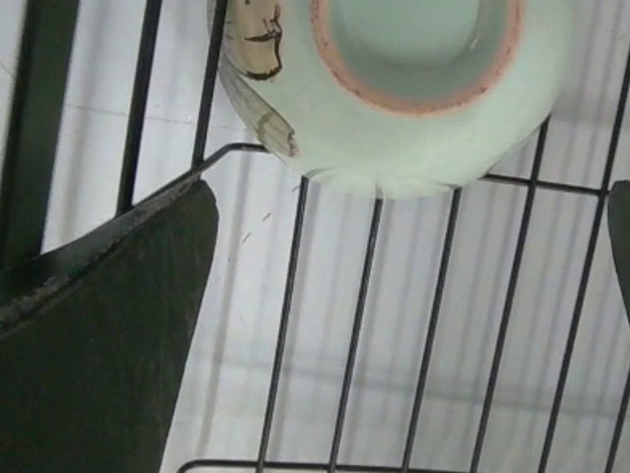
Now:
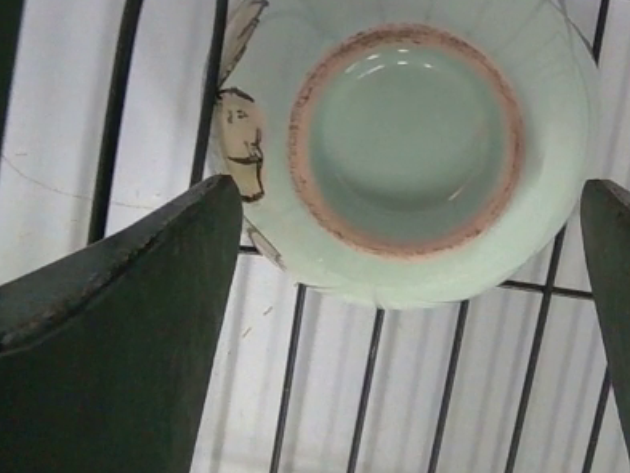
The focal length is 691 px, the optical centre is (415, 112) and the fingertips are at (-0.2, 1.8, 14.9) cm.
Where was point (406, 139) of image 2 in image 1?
[417, 7]
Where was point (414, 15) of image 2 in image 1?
out of view
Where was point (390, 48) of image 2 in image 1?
out of view
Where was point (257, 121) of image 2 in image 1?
out of view
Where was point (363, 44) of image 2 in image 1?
out of view
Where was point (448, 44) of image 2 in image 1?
out of view
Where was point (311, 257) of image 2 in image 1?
[323, 132]
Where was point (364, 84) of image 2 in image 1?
out of view
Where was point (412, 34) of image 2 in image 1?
out of view
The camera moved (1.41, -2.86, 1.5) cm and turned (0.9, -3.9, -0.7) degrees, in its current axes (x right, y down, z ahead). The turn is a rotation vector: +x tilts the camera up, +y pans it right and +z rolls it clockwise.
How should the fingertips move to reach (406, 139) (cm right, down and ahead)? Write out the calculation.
Match in image 1: (417, 7)
Lens distortion: small
Without the rotation = (417, 7) rotated by (-0.9, 3.9, 0.7) degrees = (465, 18)
Parallax in y = 18 - 139 = -121 px
Pixels from centre = 18 - 112 = -94 px
Depth = (focal length × move down - pixels from centre × move ahead) / parallax = (691 × (-2.86) - (-94) × 1.5) / (-121) = (-1976.26 - (-141)) / (-121) = -1835.26 / (-121) = 15.2 cm
Right of the camera = (x - centre x) × depth / focal length = (406 - 415) × 15.2 / 691 = -0.2 cm
Down from the camera = (y - centre y) × depth / focal length = (139 - 112) × 15.2 / 691 = 0.6 cm
From the fingertips = (right, down, depth) - fingertips = (-0.2, 0.6, 15.2) - (-0.2, 1.8, 14.9) = (0.0, -1.2, 0.3) cm
If I closed now, would that point be between the fingertips? maybe
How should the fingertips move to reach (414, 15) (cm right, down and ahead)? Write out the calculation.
Match in image 1: out of view, so can't triangulate
Depth by eye ≈ 16.1 cm
Right of the camera = (x - centre x) × depth / focal length = (414 - 415) × 16.1 / 691 = 0.0 cm
Down from the camera = (y - centre y) × depth / focal length = (15 - 112) × 16.1 / 691 = -2.3 cm
From the fingertips = (right, down, depth) - fingertips = (0.0, -2.3, 16.1) - (-0.2, 1.8, 14.9) = (0.2, -4.1, 1.2) cm
If I closed now, would that point be between the fingertips? no
